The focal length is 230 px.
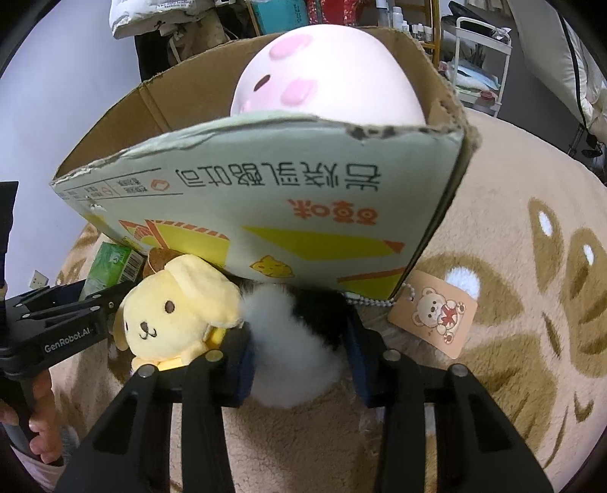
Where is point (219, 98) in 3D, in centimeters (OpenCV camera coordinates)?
(-7.6, -14.1, 17.1)

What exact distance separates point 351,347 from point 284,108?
0.088 meters

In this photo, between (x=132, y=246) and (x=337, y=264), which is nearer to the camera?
(x=337, y=264)

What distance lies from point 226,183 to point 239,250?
1.93 inches

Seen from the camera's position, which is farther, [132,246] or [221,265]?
[132,246]

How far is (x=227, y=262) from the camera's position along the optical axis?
0.125m

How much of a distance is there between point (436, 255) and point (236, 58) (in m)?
0.212

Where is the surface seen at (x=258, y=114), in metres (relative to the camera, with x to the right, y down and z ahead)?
(-0.009, -0.028, 0.041)

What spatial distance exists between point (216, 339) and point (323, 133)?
0.362 feet

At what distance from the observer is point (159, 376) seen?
0.204 feet

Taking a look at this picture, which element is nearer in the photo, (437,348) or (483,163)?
(437,348)

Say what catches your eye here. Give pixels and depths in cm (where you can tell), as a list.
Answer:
- yellow dog plush (178,307): 10.4 cm
- cardboard box (266,197): 6.5 cm
- fluffy black-and-white plush (281,303)
- big pink plush (326,76): 4.9 cm

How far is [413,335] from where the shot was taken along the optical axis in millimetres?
116

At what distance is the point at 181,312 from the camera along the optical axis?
0.339 feet

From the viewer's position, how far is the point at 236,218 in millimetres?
79

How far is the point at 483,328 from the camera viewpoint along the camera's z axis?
108mm

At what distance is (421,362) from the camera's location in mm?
108

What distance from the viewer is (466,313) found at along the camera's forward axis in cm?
11.5
